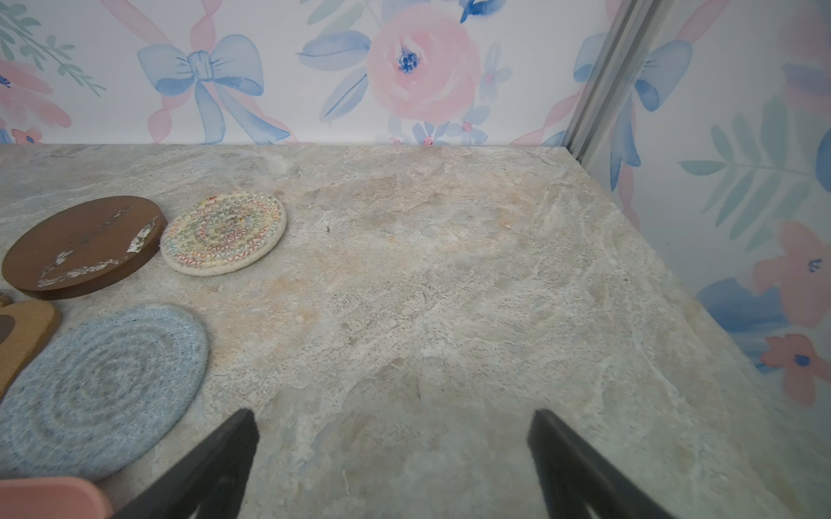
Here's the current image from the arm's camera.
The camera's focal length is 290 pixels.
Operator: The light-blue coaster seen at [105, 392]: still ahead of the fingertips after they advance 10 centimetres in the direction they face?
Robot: No
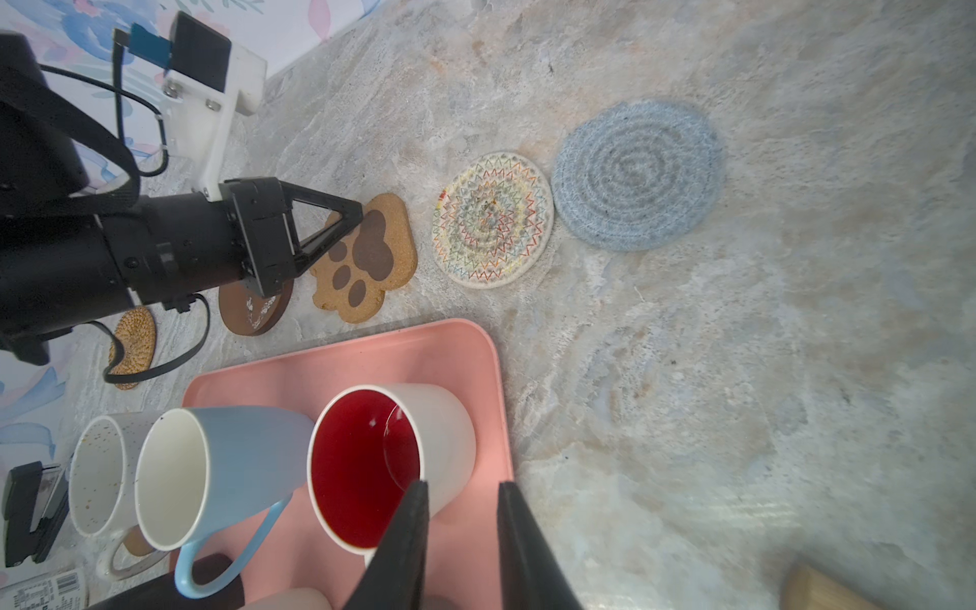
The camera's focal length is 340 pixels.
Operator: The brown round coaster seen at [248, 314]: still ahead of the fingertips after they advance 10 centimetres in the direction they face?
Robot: Yes
